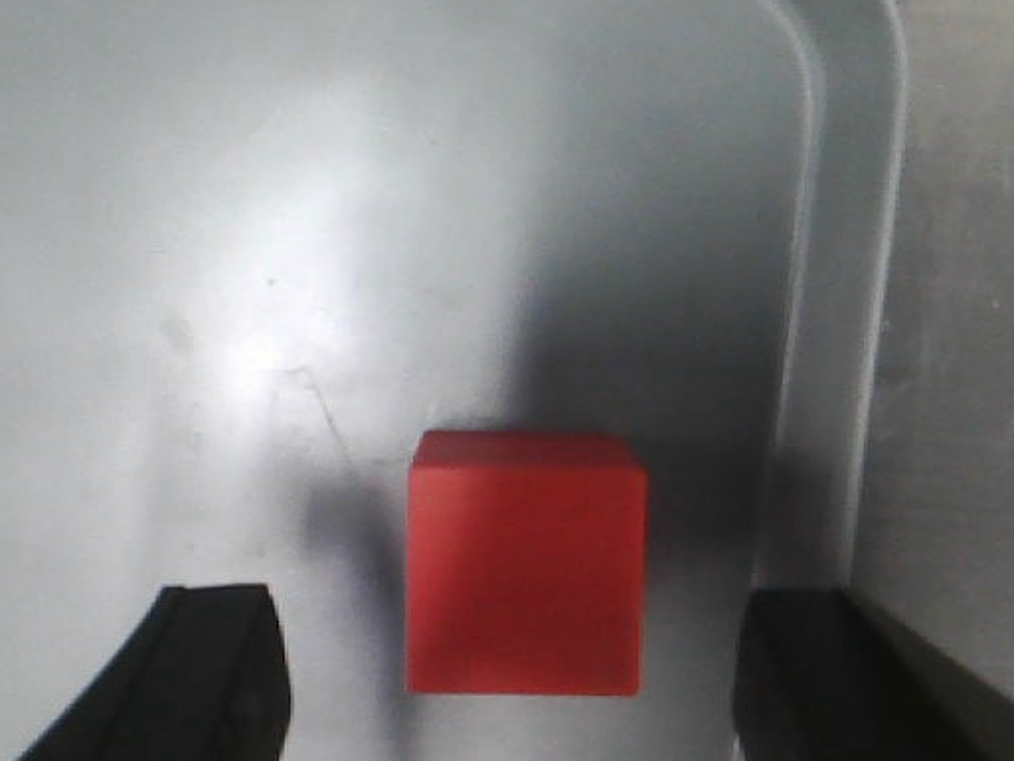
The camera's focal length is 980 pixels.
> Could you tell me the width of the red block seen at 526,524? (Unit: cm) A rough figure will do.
3 cm
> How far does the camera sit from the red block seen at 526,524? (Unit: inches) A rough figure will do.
5 in
